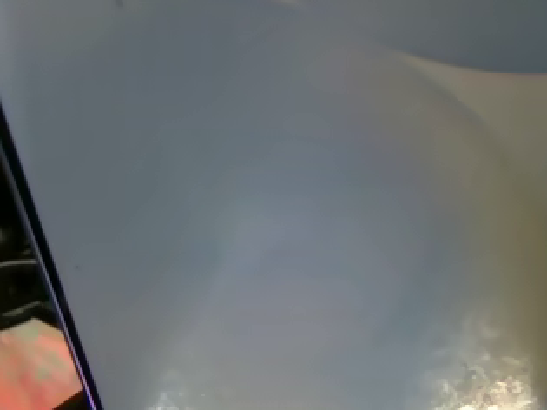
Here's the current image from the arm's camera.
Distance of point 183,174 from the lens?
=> 64 millimeters
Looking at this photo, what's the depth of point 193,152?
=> 62 millimeters
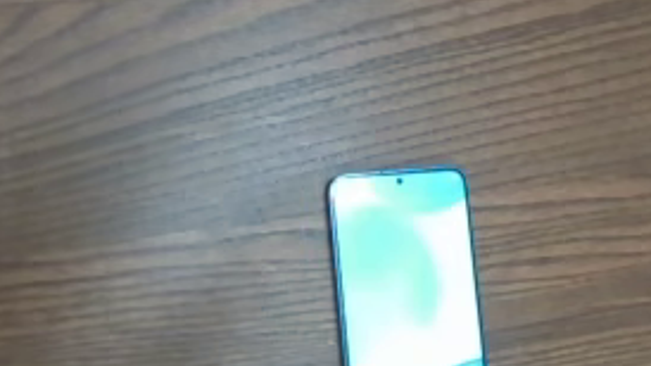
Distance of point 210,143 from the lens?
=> 389 millimeters
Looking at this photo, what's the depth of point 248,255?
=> 388 millimeters
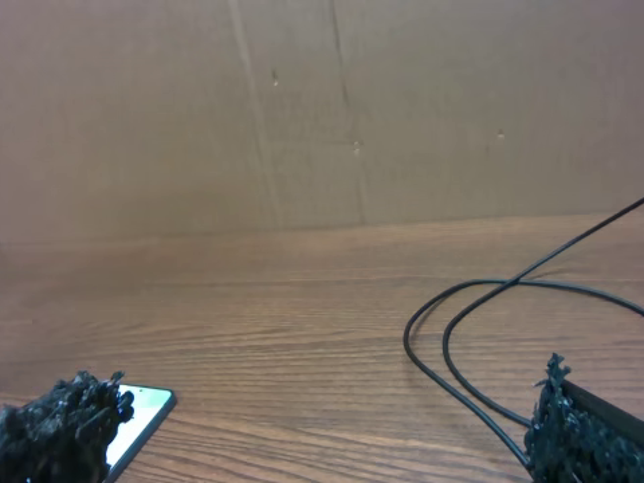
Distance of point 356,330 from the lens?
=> 428 millimeters
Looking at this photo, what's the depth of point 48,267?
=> 755 millimeters
